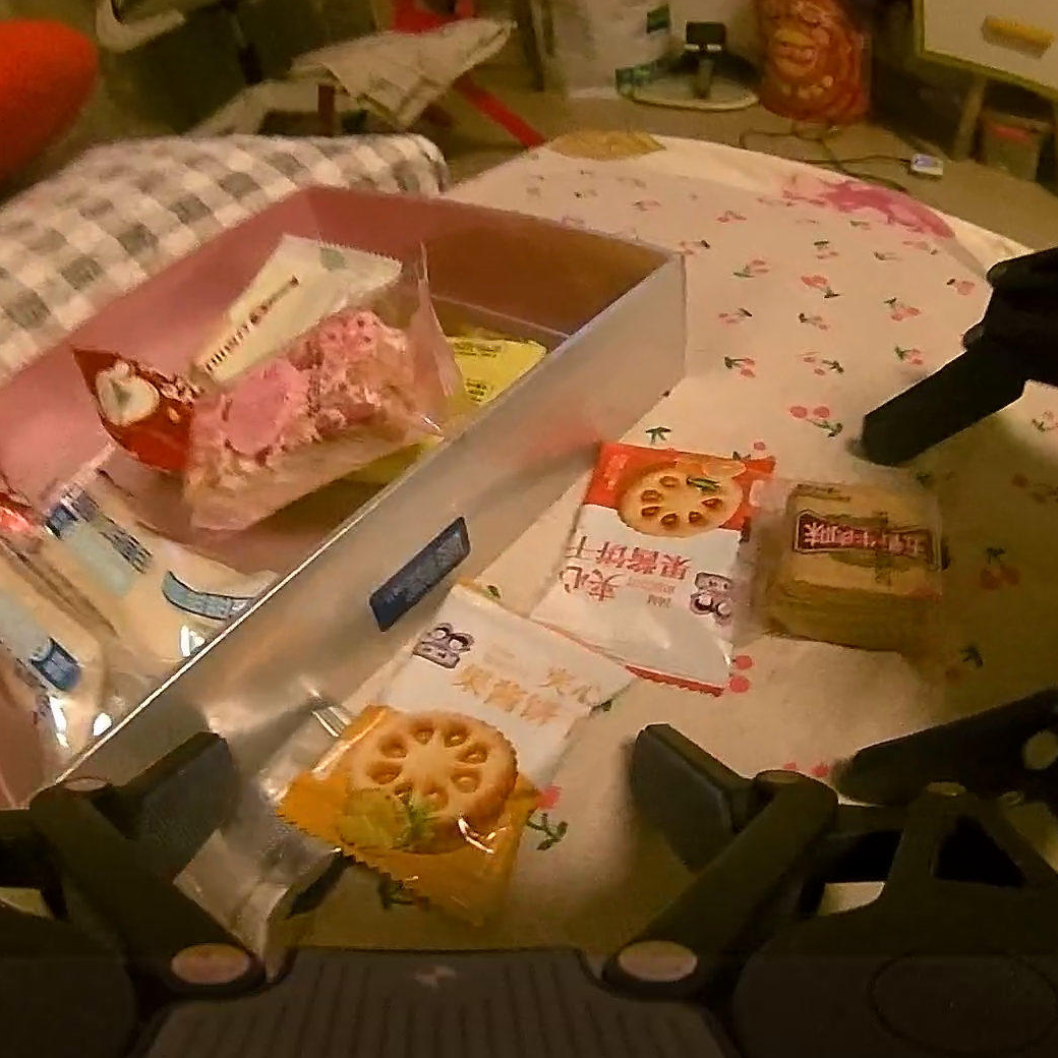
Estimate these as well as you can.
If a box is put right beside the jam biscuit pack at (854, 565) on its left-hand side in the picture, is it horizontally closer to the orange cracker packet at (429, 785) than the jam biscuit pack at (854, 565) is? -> yes
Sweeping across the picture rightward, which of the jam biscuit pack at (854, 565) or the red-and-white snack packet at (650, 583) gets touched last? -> the jam biscuit pack
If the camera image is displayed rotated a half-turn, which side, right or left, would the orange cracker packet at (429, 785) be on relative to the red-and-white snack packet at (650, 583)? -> right
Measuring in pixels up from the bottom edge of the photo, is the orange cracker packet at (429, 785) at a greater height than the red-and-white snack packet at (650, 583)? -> no
